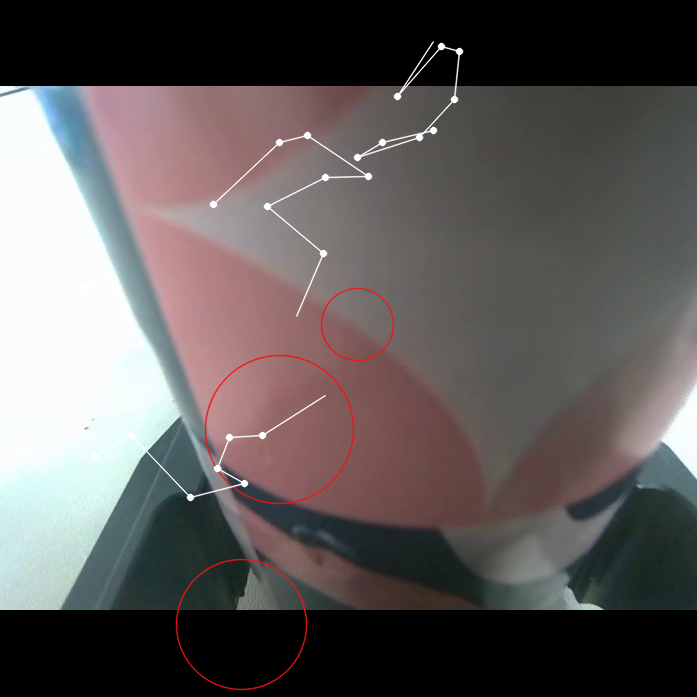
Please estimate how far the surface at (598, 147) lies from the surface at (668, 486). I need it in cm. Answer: 5.1 cm
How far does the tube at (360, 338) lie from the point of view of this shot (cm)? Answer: 4.5 cm
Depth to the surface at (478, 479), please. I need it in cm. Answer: 5.4 cm
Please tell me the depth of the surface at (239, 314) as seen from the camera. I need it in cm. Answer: 4.8 cm
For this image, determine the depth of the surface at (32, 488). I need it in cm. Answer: 10.1 cm
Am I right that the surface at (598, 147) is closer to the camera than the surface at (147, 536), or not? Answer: yes
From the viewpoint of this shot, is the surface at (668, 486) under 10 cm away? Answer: yes
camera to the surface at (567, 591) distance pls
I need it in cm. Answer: 7.3 cm
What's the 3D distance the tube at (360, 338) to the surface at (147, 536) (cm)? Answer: 4.1 cm
